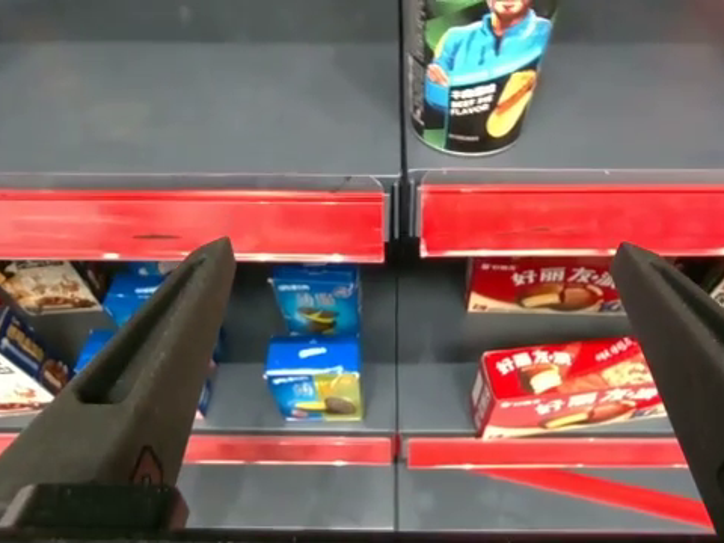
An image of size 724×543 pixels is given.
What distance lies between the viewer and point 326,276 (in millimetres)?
563

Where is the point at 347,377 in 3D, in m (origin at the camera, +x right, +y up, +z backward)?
(-0.014, -0.108, -0.510)

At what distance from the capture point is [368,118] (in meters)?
0.304

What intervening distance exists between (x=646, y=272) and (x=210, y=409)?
0.577 m

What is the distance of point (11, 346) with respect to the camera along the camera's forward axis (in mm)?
538

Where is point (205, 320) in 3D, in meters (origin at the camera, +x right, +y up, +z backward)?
(-0.032, -0.010, -0.106)

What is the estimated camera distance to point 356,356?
0.509 m

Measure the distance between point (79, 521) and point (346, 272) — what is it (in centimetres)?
50.1

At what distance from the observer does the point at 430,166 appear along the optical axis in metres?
0.278

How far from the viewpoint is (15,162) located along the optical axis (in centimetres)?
28.6

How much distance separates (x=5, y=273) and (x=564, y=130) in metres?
0.673

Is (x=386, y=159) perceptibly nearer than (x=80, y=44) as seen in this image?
Yes

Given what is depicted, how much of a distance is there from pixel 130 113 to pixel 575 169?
0.873ft

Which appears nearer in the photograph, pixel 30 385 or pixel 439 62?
pixel 439 62

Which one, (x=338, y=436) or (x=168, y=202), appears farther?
(x=338, y=436)

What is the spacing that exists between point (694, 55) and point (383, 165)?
240 mm

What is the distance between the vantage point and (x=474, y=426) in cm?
57.9

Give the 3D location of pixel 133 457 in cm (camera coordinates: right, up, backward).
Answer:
(-3.4, -2.8, -7.7)

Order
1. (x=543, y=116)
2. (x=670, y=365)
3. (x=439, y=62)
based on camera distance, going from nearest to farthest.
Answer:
(x=670, y=365), (x=439, y=62), (x=543, y=116)

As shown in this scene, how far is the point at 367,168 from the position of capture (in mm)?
279

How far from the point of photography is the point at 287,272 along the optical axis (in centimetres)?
56.5

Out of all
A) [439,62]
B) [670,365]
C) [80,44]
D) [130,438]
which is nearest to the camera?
[130,438]

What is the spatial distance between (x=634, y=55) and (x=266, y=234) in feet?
0.916
